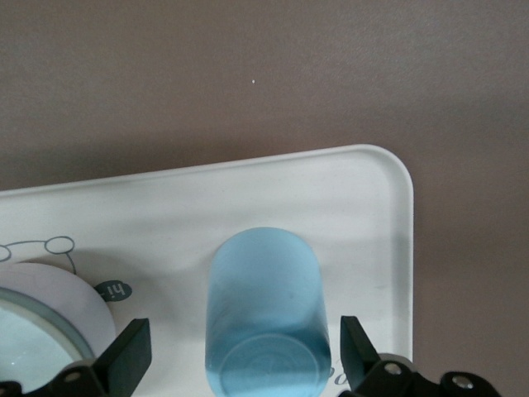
Pushing the beige tray seen at column 331, row 186 to the light blue tumbler seen at column 264, row 318 moves it, in depth from the camera, closer
Compared with the beige tray seen at column 331, row 186, the jaws are further to the left in the image.
In image terms, the vertical direction the light blue tumbler seen at column 264, row 318 must move to reach the beige tray seen at column 331, row 186 is up.
